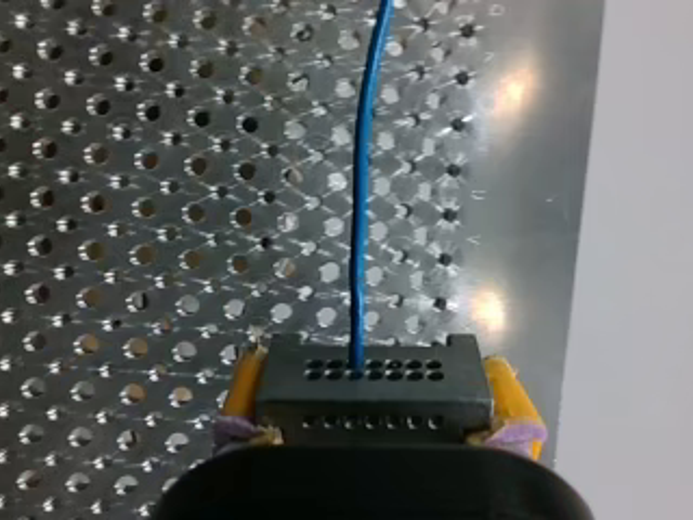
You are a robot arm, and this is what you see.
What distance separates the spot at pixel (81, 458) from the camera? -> ~28.2 centimeters.
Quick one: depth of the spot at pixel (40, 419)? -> ~28.0 centimeters.
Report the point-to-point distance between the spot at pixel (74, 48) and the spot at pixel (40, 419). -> ~15.5 centimeters.
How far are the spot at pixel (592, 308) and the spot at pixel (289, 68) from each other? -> ~17.7 centimeters.
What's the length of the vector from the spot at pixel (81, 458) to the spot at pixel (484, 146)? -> ~22.3 centimeters.
